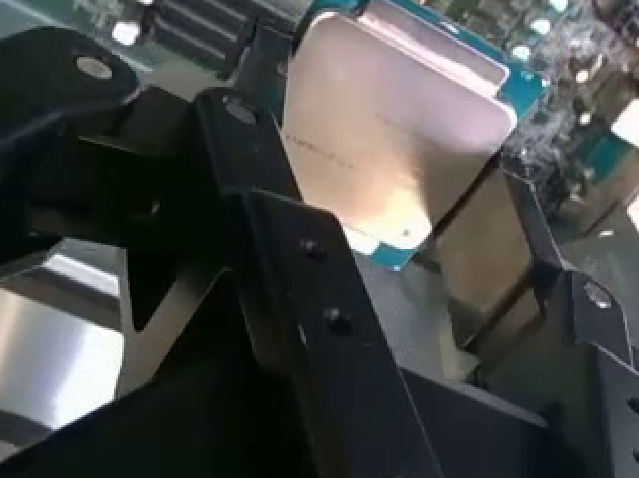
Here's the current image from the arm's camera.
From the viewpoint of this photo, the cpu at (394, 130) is 5.5 inches away.
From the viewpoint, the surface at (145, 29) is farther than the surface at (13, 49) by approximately 9.2 inches.
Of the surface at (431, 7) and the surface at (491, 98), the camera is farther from the surface at (431, 7).
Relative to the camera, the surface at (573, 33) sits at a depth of 13.3 inches.
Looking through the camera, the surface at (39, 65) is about 3.9 inches away.
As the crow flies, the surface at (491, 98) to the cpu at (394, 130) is 0.7 inches.
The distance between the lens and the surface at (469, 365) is 5.1 inches.
